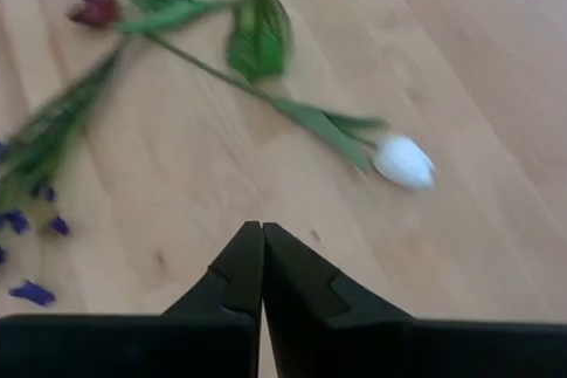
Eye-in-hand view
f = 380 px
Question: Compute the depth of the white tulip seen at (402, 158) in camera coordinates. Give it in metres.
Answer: 0.292 m

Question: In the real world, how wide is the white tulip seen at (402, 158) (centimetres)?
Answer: 4.7 cm

